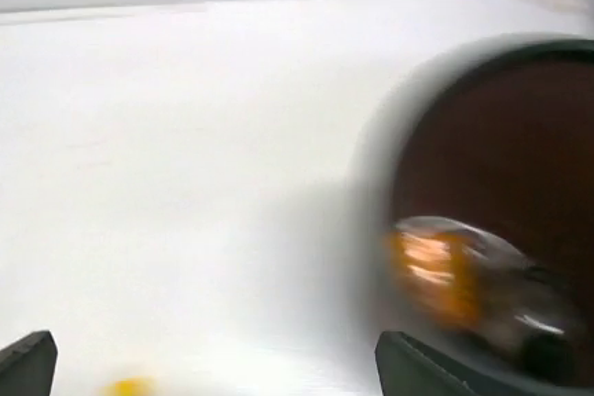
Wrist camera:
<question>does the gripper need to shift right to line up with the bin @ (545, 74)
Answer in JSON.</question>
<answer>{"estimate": true}</answer>
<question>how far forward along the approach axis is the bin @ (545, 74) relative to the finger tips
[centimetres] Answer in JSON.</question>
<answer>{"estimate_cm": 20.2}</answer>
